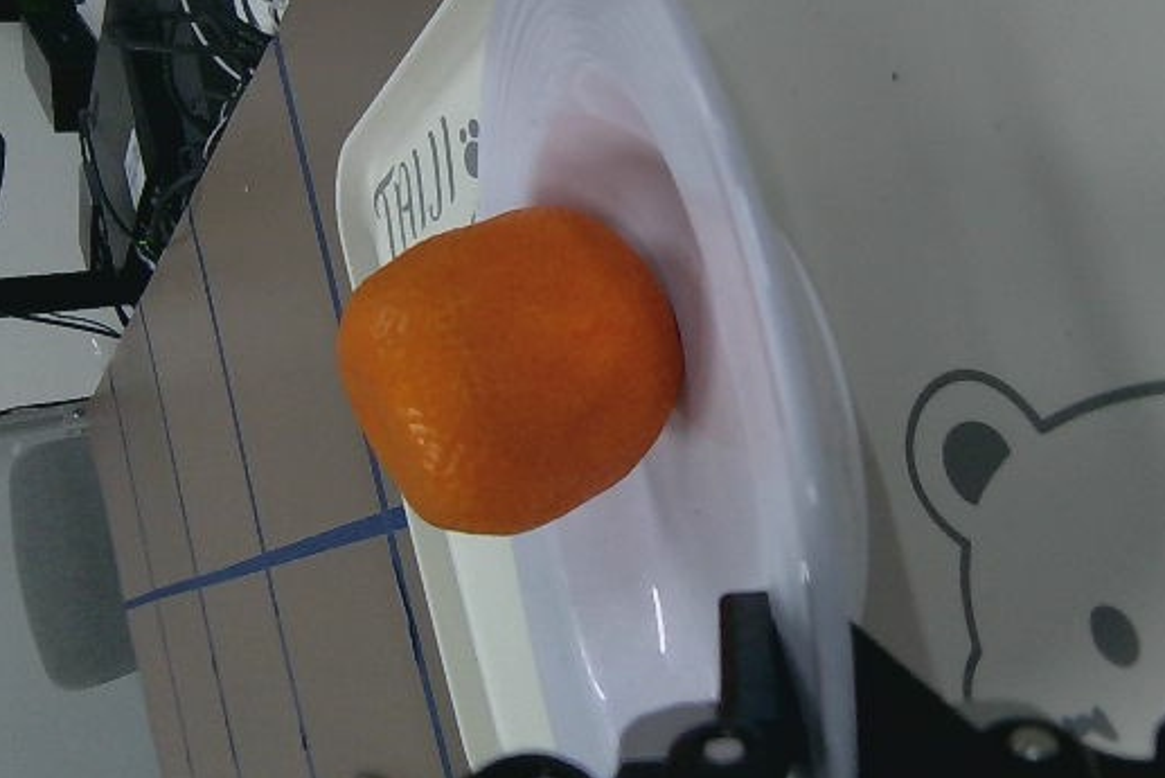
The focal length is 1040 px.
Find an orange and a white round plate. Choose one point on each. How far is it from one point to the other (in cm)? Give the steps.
Orange: pixel (510, 355), depth ~ 20.4 cm
White round plate: pixel (605, 111), depth ~ 22.2 cm
Offset across the image ~ 5.3 cm
Depth offset = 22.2 - 20.4 = 1.8 cm
Total distance = sqrt(offset across the image**2 + depth offset**2) = sqrt(5.3**2 + 1.8**2) = 5.6 cm
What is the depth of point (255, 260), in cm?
57.6
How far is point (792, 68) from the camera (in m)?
0.22
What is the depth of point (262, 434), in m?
0.61
